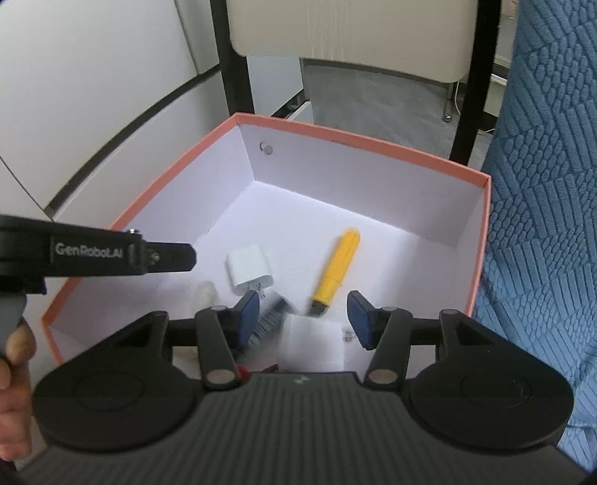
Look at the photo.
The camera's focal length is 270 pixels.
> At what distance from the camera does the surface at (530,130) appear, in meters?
Approximately 0.169 m.
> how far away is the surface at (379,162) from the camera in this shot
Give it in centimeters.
Around 27.6 cm.
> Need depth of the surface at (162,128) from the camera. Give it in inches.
Approximately 17.0 in.
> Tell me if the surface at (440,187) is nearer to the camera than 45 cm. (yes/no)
yes
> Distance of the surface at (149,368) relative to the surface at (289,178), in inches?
I'd say 13.4 in.
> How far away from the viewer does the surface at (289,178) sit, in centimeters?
37.7 cm.
